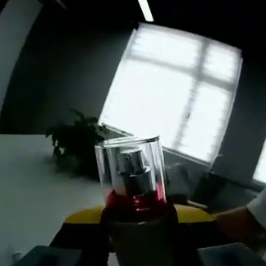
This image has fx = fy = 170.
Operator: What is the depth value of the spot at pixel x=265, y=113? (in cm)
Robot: ~198.0 cm
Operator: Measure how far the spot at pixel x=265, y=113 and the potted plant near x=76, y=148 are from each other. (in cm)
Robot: ~249.5 cm
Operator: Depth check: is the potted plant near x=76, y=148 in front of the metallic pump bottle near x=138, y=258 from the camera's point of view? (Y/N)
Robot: N
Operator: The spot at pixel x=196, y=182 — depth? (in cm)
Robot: ~220.0 cm
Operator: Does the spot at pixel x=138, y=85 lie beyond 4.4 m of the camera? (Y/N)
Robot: N
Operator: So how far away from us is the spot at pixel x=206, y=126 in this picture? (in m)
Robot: ~2.252 m
